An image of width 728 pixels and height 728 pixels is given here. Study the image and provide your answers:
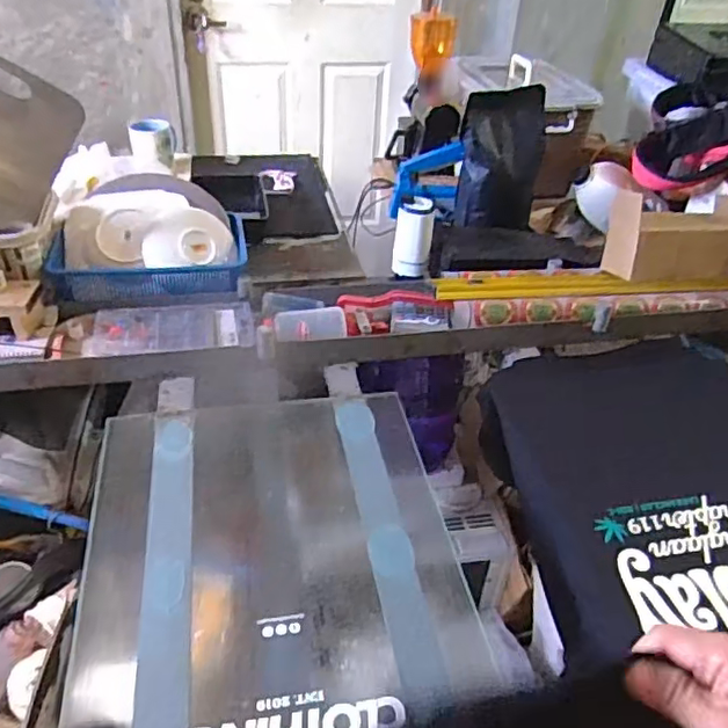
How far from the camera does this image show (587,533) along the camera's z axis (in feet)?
2.575

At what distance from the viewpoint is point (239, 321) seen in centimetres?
105.4

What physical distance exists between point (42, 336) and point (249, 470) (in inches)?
14.82

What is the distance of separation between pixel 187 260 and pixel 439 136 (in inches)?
27.11

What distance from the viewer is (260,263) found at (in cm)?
127.6

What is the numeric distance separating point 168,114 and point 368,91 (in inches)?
28.77

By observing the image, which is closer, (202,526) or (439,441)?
(202,526)

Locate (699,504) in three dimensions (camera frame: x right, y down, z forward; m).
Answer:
(0.417, 0.175, 0.824)

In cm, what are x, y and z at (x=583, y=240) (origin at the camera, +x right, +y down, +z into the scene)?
(45.8, -25.8, 138.4)

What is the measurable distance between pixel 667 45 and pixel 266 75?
1.374m

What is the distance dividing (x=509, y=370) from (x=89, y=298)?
2.292 feet

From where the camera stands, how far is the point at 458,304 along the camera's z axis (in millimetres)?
1076

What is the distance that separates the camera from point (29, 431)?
1307mm

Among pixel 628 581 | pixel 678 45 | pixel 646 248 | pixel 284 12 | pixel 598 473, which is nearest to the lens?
pixel 628 581

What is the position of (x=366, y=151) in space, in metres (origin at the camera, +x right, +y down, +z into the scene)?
(0.011, -0.826, 2.576)

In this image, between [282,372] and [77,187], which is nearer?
[282,372]

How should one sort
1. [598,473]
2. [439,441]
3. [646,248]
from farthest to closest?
1. [439,441]
2. [646,248]
3. [598,473]

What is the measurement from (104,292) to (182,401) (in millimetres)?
263

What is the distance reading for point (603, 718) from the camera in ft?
1.566

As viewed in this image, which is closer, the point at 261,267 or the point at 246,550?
the point at 246,550

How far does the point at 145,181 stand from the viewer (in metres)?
1.206

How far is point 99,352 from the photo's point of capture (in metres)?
0.981

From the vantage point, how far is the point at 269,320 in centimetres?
106.3
